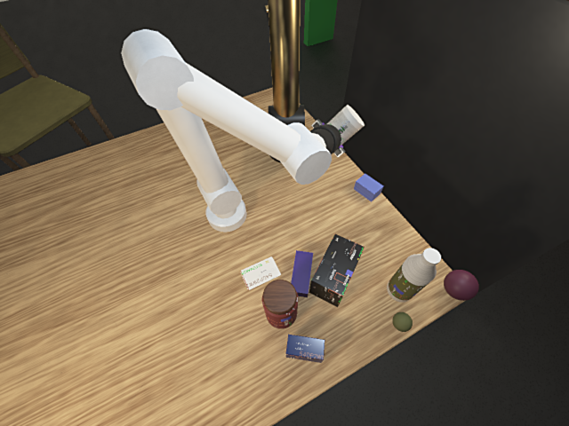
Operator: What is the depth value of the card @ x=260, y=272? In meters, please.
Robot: 0.695 m
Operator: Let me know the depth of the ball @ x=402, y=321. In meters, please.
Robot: 0.591 m
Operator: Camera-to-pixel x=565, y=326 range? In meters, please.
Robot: 1.182 m
